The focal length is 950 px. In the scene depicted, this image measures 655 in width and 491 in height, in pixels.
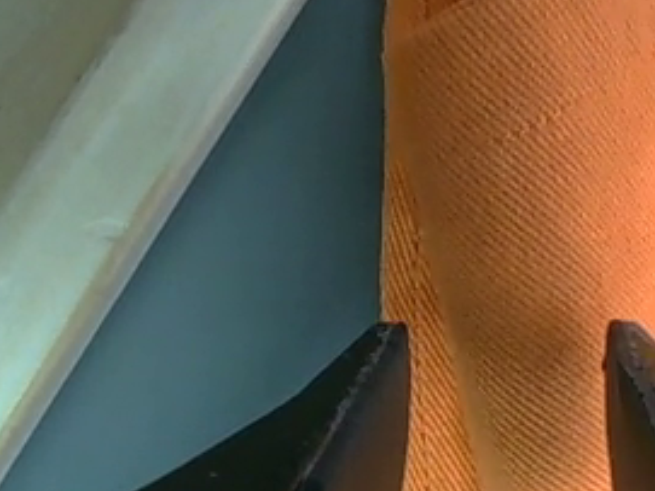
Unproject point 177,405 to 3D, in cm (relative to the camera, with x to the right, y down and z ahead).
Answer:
(-2.6, 2.9, 18.0)

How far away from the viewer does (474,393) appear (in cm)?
16.1

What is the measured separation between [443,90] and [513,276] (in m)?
0.032

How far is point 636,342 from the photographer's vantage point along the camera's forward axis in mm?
127

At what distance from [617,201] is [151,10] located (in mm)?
78

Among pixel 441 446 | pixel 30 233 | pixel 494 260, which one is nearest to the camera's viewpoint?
pixel 30 233

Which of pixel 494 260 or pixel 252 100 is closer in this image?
pixel 494 260

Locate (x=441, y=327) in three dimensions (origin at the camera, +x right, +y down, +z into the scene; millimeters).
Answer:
(21, 15, 171)

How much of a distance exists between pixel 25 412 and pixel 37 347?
0.011 metres

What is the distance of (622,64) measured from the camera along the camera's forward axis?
0.483ft

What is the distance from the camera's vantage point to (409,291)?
0.175m

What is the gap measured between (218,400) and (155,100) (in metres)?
0.071

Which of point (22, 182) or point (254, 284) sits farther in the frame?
point (254, 284)

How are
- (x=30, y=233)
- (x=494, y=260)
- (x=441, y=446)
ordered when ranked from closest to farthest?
(x=30, y=233)
(x=494, y=260)
(x=441, y=446)

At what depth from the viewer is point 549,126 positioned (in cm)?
14.5

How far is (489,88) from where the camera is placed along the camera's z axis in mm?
142

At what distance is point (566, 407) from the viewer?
0.155 m

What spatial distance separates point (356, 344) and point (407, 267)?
0.140ft

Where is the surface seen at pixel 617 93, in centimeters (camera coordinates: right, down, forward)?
(4.7, -2.5, 14.8)

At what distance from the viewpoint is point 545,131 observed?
5.69 inches

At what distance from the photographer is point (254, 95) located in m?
0.178
